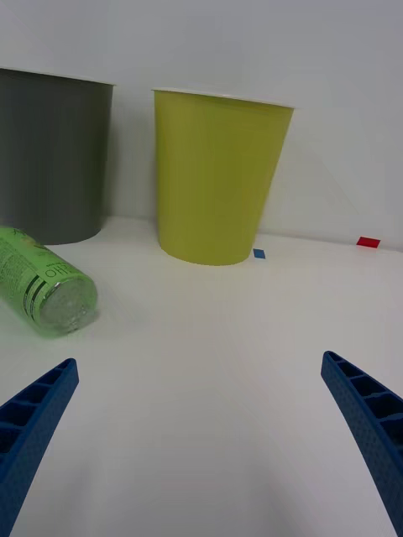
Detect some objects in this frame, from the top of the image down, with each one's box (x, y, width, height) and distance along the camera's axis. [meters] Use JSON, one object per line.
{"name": "dark gray bin", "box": [0, 69, 113, 175], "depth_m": 0.421}
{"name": "yellow-green bin", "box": [154, 89, 139, 176], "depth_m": 0.417}
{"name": "green bottle", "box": [0, 227, 97, 108], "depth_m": 0.293}

